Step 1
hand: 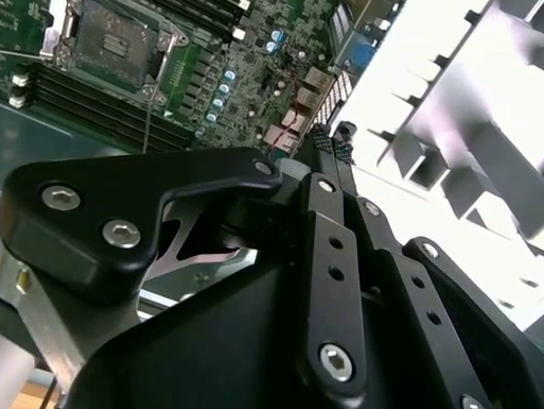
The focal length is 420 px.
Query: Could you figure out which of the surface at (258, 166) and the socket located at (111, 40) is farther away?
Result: socket located at (111, 40)
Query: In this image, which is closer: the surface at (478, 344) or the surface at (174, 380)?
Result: surface at (174, 380)
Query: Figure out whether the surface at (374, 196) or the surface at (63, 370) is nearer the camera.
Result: surface at (63, 370)
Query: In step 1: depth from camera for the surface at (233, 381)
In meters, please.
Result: 0.063
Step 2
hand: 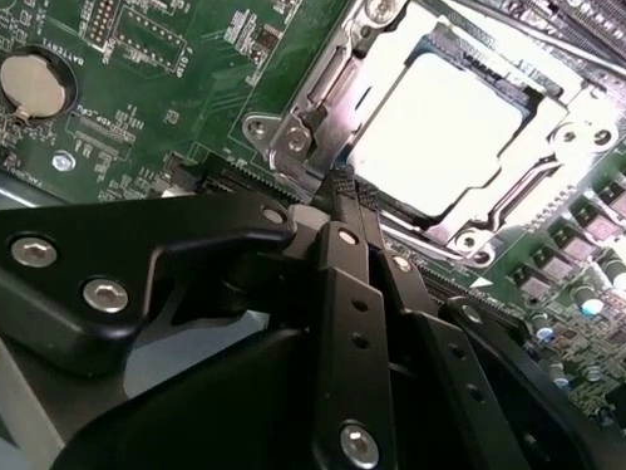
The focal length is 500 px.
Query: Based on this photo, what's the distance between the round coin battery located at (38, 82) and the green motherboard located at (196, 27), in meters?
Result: 0.052
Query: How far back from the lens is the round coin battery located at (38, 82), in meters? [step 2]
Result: 0.150
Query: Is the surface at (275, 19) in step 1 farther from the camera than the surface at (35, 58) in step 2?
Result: Yes.
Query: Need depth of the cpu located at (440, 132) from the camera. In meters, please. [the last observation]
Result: 0.151
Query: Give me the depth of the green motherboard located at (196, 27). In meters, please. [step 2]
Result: 0.145
